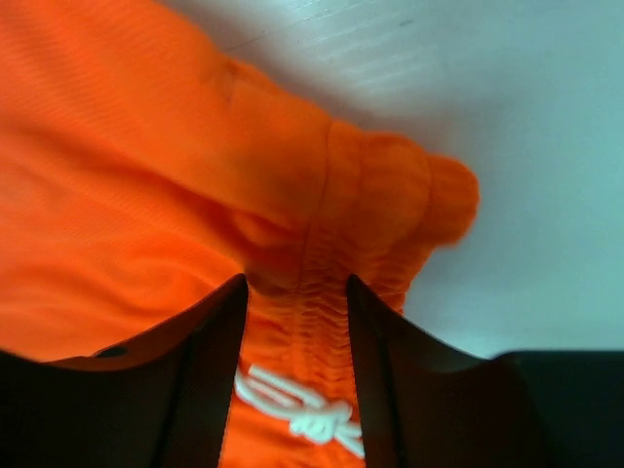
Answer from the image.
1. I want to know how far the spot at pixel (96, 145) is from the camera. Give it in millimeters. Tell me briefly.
About 129 millimeters from the camera.
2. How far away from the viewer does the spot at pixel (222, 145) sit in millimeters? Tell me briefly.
Its depth is about 121 millimeters.
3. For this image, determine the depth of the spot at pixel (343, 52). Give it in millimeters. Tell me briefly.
Depth: 109 millimeters.
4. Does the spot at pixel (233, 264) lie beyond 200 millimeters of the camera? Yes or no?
no
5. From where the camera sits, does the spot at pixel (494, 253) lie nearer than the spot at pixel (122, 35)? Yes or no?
no
